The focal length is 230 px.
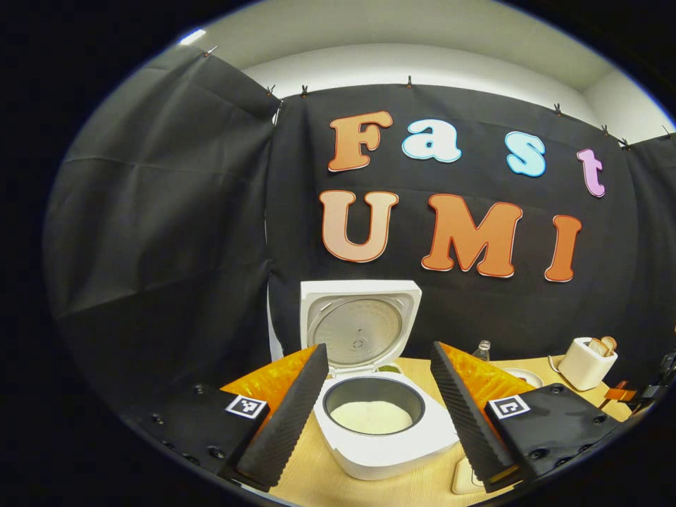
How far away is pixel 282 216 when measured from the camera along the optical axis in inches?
38.88

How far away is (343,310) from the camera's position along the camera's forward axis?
15.06 inches

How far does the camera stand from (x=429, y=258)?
76.2cm

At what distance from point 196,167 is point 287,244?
1.809 feet

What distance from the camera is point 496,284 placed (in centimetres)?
67.5

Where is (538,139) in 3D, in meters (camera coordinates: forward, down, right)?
(0.535, -0.568, 0.804)

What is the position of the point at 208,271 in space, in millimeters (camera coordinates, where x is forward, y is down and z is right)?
(723, 71, -475)

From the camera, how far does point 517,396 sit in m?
0.051

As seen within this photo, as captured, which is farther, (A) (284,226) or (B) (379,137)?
(A) (284,226)

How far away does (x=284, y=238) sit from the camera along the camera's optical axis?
0.997m

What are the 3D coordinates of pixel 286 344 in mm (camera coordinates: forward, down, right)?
(1062, 529, -285)

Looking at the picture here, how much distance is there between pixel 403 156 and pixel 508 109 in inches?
23.39

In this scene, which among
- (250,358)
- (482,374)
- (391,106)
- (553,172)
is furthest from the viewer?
(250,358)

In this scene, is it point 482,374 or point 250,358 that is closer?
point 482,374

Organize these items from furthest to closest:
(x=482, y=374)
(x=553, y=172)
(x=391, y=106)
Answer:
1. (x=391, y=106)
2. (x=553, y=172)
3. (x=482, y=374)

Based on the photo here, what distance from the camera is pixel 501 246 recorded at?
2.157 feet

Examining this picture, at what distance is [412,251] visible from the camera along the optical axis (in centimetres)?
78.6

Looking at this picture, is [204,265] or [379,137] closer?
[204,265]

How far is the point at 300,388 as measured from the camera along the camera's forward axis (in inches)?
3.81

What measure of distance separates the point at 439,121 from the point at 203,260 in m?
1.083

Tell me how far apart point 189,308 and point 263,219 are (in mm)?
562

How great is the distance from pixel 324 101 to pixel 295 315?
1187mm

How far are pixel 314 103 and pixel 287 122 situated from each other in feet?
0.574
